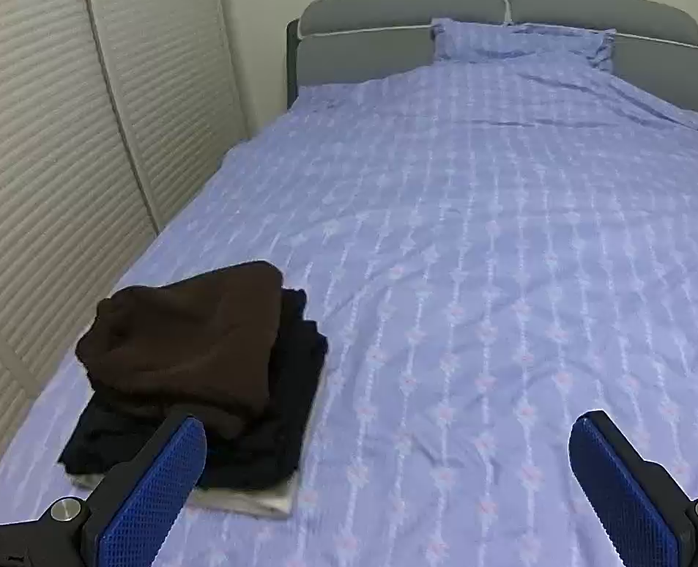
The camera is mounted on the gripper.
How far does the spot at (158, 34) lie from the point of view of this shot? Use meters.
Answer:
Looks like 1.553 m.
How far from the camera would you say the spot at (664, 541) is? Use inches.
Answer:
Its depth is about 2.2 in.
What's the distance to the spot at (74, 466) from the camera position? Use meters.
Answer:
About 0.483 m from the camera.
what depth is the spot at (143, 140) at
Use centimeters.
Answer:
It's about 160.3 cm away.
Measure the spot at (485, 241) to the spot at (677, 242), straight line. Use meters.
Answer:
Around 0.388 m.
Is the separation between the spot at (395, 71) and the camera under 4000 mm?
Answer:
Yes.
